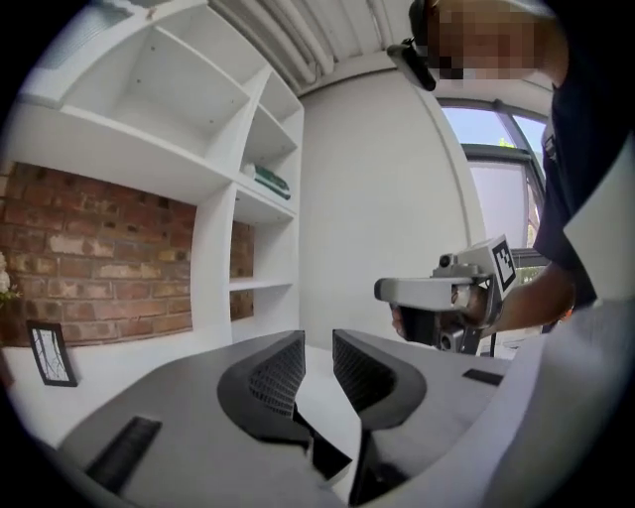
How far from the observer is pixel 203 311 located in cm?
34.9

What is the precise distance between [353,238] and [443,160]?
71.0cm

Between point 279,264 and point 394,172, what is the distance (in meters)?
0.80

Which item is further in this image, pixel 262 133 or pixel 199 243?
pixel 262 133

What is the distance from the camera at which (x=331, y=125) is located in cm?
95.5

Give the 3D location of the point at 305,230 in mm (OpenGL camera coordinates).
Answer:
(-88, 154, -954)

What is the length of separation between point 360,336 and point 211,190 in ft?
1.58

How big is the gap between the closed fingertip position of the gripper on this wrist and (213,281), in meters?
0.35

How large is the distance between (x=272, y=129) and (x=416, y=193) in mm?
759

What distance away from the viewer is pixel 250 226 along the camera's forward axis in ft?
2.48

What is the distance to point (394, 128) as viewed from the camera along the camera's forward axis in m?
0.75

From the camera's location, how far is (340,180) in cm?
88.1

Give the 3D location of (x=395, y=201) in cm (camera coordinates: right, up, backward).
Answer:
(41.4, 28.5, -73.3)

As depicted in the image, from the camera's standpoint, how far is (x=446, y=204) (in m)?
0.61

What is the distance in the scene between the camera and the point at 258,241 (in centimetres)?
65.2

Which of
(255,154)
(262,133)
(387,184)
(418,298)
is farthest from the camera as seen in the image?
(387,184)

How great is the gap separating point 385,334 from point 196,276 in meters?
0.75

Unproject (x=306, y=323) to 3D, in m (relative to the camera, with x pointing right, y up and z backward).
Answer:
(-0.077, -0.422, -0.856)

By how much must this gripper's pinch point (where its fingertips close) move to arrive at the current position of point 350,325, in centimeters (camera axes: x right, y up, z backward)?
(16.1, -32.6, -62.9)

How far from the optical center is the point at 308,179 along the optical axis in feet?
3.24

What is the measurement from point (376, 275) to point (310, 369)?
0.55 metres

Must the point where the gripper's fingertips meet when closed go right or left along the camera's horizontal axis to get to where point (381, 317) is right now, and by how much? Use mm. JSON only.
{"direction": "right", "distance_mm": 268}

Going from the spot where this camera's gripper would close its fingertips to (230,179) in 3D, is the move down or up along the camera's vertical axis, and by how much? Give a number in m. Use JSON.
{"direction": "up", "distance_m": 0.242}

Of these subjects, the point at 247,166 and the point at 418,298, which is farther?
the point at 247,166

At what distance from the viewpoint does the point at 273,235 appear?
0.61 meters

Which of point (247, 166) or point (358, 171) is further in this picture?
point (358, 171)

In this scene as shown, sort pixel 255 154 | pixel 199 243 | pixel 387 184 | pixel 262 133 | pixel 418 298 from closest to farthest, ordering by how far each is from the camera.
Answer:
pixel 418 298, pixel 199 243, pixel 262 133, pixel 255 154, pixel 387 184
